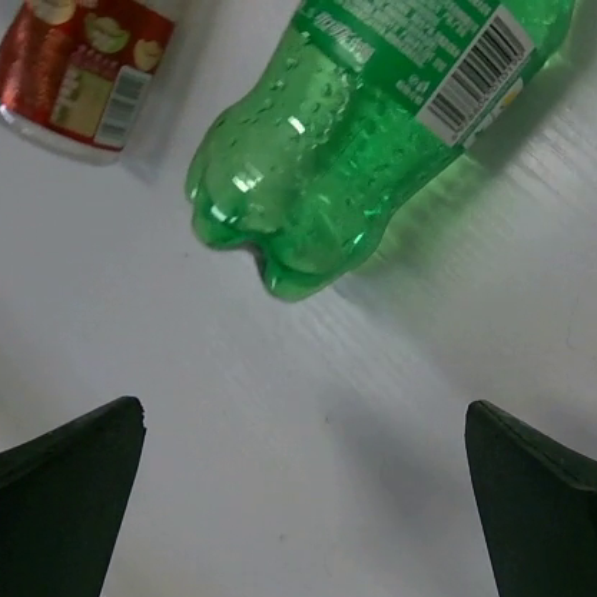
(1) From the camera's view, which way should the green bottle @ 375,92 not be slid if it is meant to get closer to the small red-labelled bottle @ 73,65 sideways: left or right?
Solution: right
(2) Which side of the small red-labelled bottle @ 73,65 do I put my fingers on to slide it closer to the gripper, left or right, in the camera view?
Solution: left
